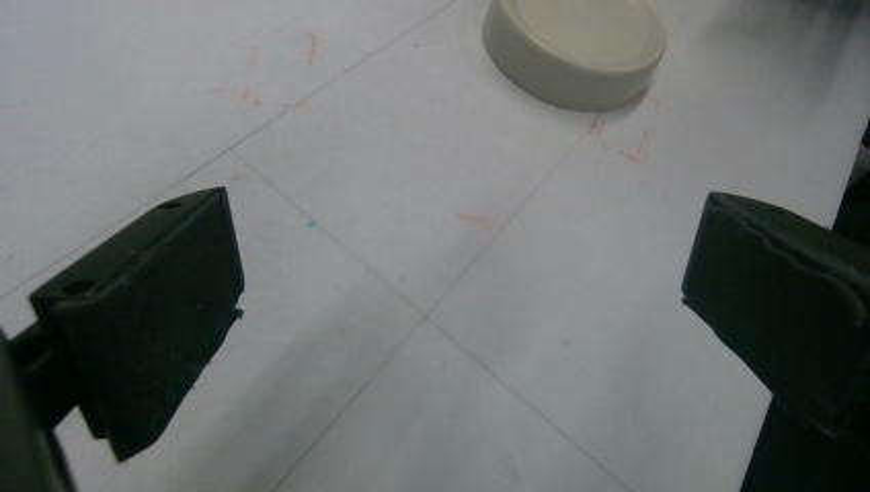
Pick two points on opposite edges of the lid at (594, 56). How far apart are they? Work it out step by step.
Actual size ≈ 7.6 cm
Edges: (489, 56), (661, 56)
Size in pixels = 661 - 489 = 172 px
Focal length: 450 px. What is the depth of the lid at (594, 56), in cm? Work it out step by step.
Distance = focal length × actual size / size in pixels = 450 × 7.6 / 172 = 19.9 cm
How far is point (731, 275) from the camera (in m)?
0.076
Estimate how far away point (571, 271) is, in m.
0.162
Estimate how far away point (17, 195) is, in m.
0.138
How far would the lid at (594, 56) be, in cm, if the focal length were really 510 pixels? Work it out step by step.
Distance = focal length × actual size / size in pixels = 510 × 7.6 / 172 = 22.5 cm
